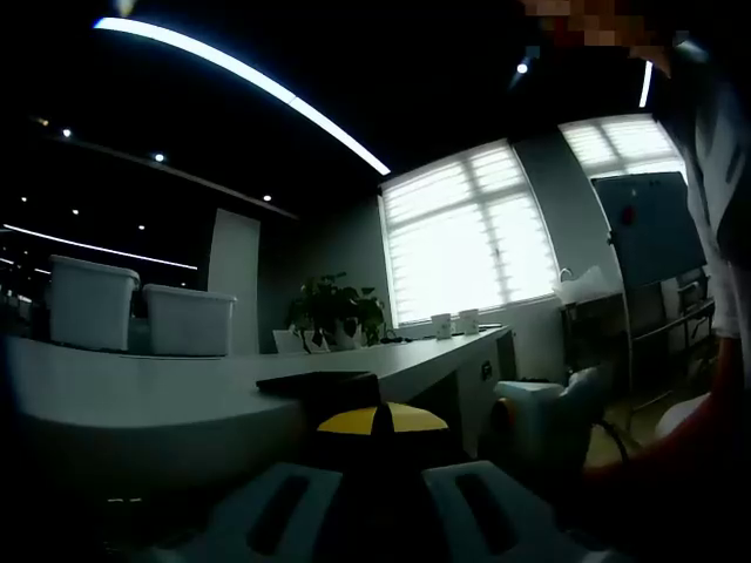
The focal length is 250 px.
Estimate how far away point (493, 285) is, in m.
2.106
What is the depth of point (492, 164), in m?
2.263
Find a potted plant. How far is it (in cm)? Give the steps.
Pixel: (340, 313)
Opposite edges: (288, 315), (382, 307)
Size in pixels = √((382 − 288)² + (315 − 307)²) = 94 px
Real size ≈ 38.9 cm
Depth = focal length × real size / size in pixels = 250 × 38.9 / 94 = 103.5 cm
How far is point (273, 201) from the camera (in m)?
3.123
